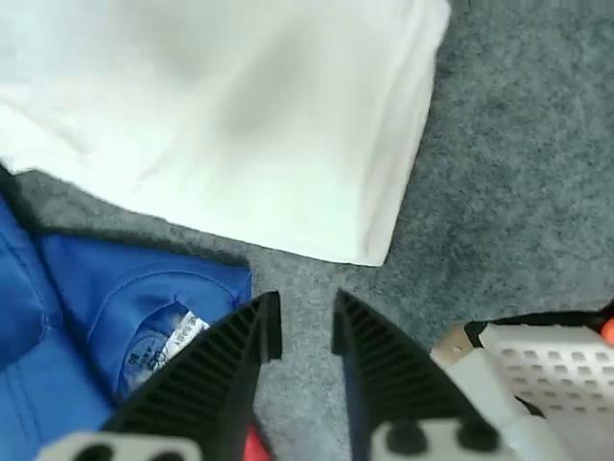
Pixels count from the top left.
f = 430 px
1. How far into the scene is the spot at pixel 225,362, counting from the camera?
9.9 centimetres
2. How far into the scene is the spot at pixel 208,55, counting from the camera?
18.5 centimetres
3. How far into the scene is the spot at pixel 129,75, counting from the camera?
19.0 centimetres
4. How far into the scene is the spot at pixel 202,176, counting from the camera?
20.3 centimetres
